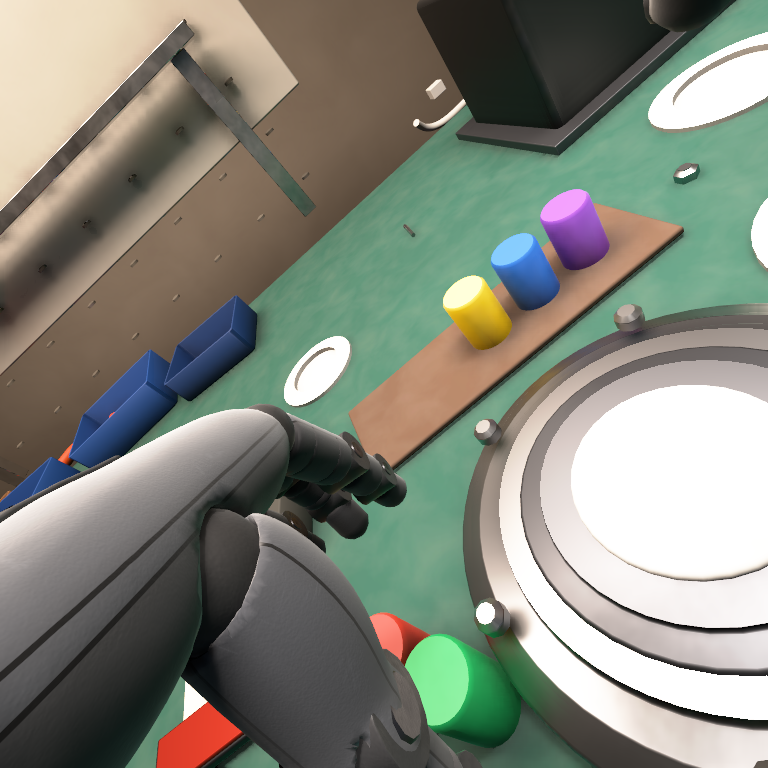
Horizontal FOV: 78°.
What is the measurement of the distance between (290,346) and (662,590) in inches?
25.63

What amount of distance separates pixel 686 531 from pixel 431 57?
2.38m

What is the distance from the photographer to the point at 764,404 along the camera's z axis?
247mm

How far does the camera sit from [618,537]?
0.821 ft

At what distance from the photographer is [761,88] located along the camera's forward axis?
0.46m

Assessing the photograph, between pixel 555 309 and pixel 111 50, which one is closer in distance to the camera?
pixel 555 309

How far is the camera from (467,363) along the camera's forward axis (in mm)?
475

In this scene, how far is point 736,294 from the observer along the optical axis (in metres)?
0.35

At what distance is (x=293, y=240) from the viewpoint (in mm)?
2279

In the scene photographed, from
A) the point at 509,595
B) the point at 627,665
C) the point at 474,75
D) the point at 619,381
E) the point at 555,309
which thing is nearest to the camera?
the point at 627,665

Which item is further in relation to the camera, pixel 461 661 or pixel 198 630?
pixel 461 661

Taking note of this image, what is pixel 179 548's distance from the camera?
0.233 ft

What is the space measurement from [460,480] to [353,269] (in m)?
0.52

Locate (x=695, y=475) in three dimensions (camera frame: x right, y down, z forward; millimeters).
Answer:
(161, 47, 243)

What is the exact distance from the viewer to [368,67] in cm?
201.4

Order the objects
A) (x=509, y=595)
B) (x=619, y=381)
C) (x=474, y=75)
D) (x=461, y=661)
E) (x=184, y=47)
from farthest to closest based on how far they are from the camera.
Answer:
1. (x=184, y=47)
2. (x=474, y=75)
3. (x=619, y=381)
4. (x=509, y=595)
5. (x=461, y=661)

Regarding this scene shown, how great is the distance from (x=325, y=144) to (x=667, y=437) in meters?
2.20

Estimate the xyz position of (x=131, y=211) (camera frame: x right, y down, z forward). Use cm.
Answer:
(-62.5, -42.7, 116.4)

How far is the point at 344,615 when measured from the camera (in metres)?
0.09

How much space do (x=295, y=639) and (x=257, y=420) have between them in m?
0.06

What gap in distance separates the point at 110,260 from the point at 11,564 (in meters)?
1.36

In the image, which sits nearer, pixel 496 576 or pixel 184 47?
pixel 496 576

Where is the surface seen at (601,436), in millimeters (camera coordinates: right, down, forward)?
(135, 32, 291)
